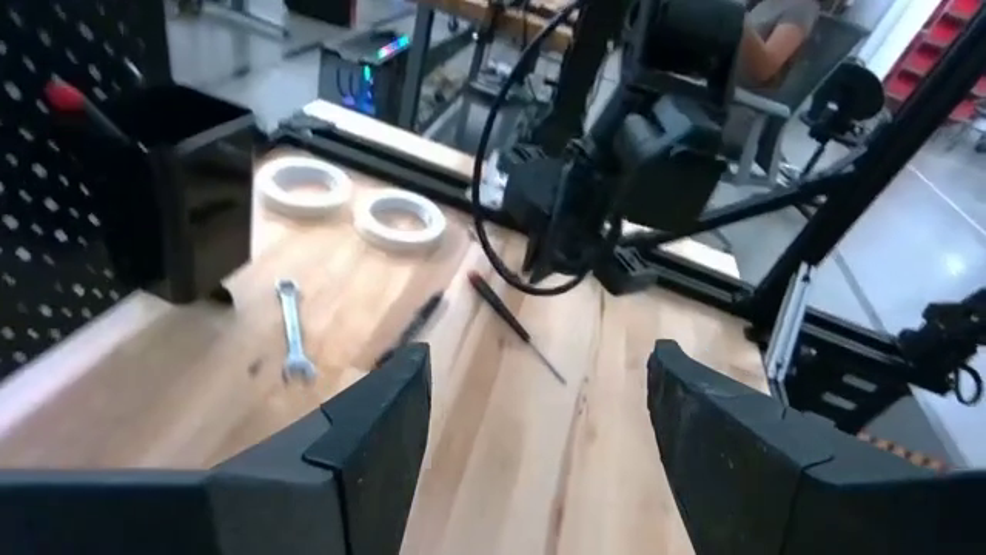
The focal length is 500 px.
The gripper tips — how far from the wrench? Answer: 15.1 in
